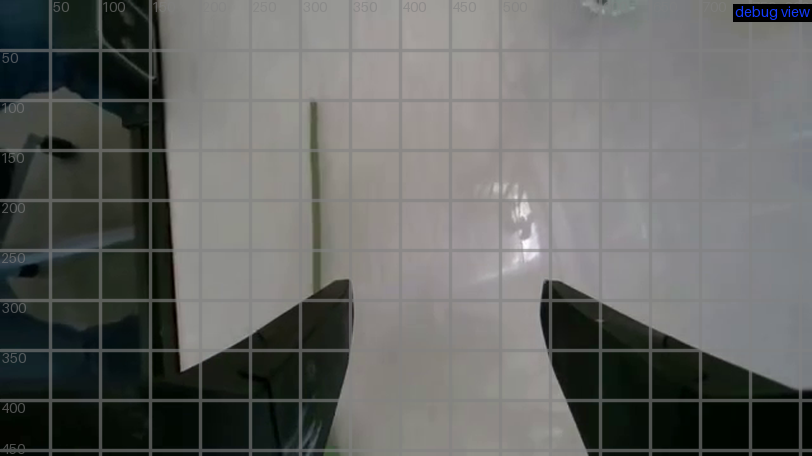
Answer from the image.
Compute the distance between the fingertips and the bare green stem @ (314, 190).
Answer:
Around 161 mm.
